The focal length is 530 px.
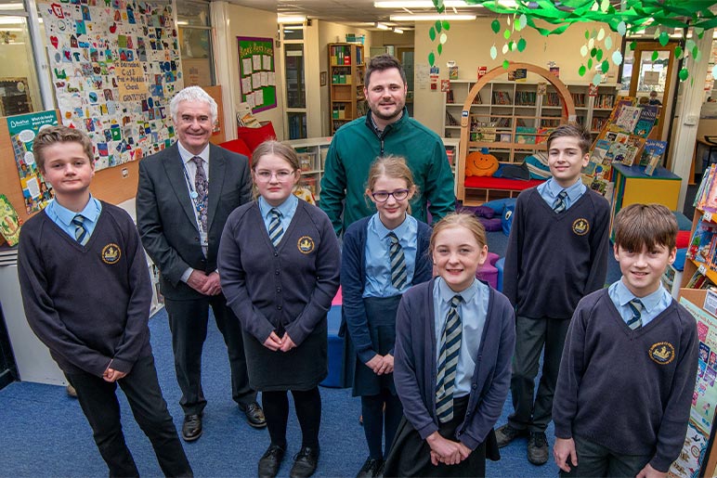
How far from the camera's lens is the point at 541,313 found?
2402mm

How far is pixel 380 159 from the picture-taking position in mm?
2154

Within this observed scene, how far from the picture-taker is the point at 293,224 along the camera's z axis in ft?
7.14

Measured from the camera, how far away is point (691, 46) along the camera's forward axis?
207 cm

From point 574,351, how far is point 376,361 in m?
0.74

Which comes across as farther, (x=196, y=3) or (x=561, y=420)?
(x=196, y=3)

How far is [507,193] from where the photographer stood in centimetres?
762

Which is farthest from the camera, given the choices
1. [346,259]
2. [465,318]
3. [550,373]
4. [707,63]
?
[707,63]

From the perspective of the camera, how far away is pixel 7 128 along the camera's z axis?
3.13 meters

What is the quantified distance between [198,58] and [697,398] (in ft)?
17.7

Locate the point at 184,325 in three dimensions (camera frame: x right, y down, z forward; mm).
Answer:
(-844, 418, 2570)

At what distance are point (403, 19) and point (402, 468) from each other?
9.03 m

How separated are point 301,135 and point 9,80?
7.01m

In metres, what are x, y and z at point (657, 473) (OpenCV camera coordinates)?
(0.93, 0.73, 1.66)

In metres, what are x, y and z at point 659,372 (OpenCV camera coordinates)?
(0.94, 0.42, 1.66)

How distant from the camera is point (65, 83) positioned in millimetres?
3592

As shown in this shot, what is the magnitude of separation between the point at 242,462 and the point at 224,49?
4800 mm

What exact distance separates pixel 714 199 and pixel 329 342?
2.23 m

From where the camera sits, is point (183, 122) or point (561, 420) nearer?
point (561, 420)

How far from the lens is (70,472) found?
99.5 inches

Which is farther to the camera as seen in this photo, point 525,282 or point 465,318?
point 525,282

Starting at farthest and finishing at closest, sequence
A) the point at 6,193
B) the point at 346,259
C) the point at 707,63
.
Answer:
the point at 707,63 > the point at 6,193 > the point at 346,259

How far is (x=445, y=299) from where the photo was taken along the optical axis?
1750mm
